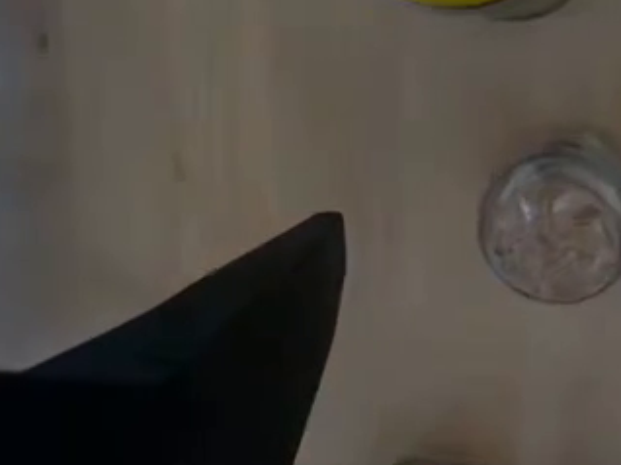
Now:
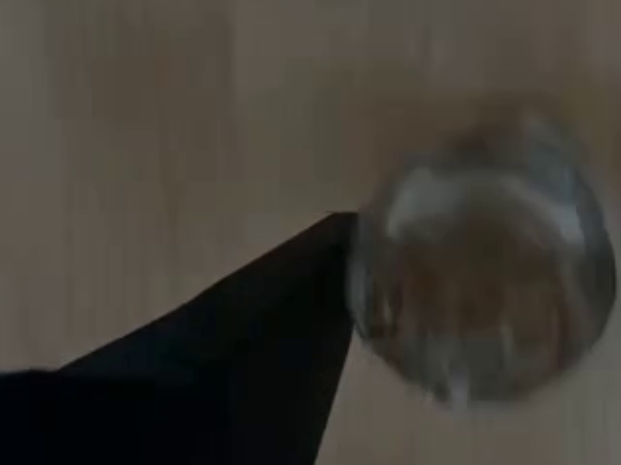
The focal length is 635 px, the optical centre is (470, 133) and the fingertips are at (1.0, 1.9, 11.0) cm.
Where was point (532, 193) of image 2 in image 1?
[595, 180]
